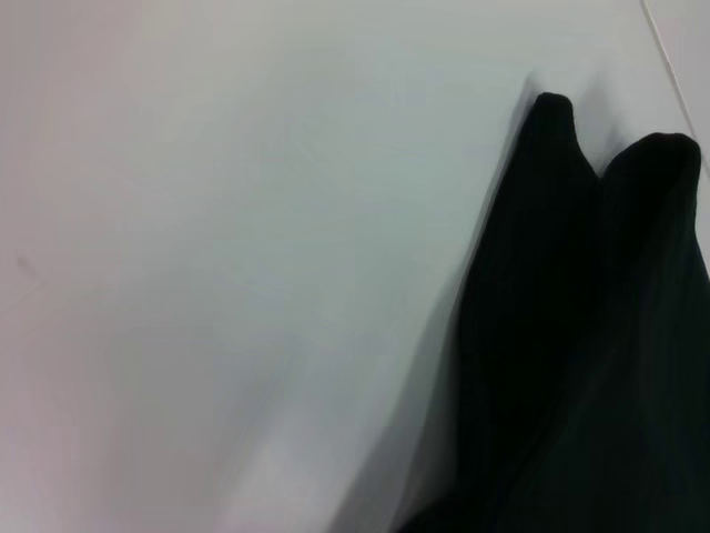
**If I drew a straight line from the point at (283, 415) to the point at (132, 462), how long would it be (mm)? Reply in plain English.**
It's about 39 millimeters.

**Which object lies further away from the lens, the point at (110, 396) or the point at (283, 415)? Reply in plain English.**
I'd go with the point at (283, 415).

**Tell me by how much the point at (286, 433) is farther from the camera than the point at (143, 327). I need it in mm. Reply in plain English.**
Roughly 27 millimeters.

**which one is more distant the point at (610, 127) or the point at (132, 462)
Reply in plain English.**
The farther one is the point at (610, 127).

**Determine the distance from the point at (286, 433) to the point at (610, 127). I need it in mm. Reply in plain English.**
That's roughly 205 millimeters.

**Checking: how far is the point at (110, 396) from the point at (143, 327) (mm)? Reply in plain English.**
Approximately 15 millimeters.

